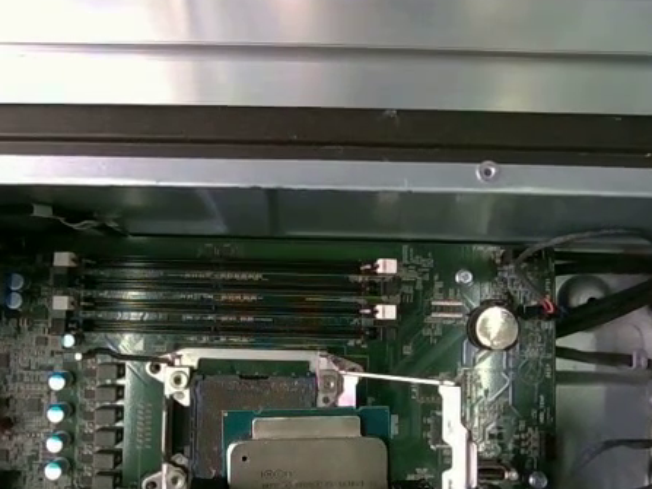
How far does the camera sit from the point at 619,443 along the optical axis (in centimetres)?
29.2

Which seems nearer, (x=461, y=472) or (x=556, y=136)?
(x=556, y=136)

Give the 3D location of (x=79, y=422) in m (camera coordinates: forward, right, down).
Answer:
(0.262, -0.118, 0.085)

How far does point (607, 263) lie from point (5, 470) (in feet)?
1.033

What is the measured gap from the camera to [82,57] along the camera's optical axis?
303 millimetres

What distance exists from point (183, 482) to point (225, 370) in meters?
0.055

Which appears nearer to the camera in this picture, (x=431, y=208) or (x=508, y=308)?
(x=431, y=208)

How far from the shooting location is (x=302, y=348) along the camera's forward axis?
272mm

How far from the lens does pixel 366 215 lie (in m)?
0.226

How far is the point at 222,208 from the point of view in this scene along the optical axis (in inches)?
8.37

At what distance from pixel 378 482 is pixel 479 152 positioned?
8.7 centimetres

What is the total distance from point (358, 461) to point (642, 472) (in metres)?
0.210

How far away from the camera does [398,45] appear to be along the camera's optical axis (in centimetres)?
31.5

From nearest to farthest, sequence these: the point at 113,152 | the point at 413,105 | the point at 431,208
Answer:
the point at 113,152, the point at 431,208, the point at 413,105

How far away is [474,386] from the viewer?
277 millimetres

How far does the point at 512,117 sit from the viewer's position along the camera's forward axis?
0.135 m

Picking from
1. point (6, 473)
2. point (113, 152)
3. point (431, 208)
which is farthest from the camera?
point (6, 473)

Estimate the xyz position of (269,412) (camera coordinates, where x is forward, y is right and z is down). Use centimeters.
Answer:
(15.4, -1.5, 4.6)

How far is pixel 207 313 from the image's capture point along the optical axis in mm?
271

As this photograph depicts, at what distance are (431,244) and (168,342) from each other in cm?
13.5

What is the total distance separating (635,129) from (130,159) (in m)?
0.114

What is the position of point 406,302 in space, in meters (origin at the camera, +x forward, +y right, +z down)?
(0.280, 0.038, 0.028)
